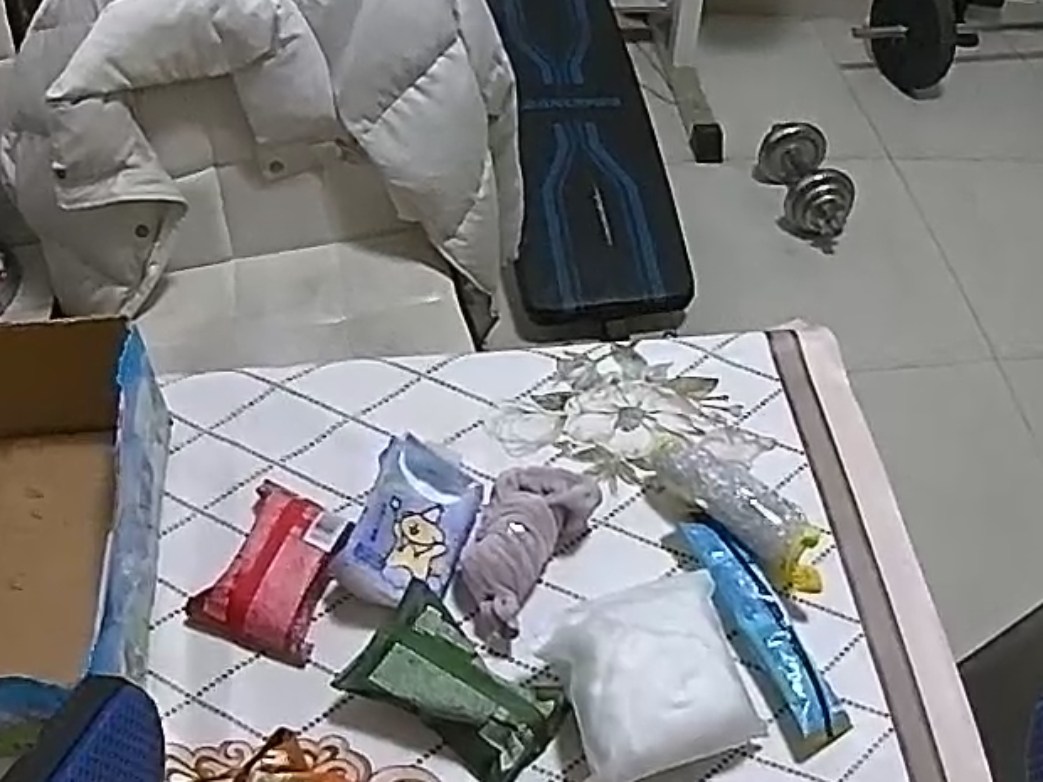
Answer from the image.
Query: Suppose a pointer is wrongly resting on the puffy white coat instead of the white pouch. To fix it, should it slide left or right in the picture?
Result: right
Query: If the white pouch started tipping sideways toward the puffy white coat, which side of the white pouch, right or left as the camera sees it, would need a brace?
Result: left
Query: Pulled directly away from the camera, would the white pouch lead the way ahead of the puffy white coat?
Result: no
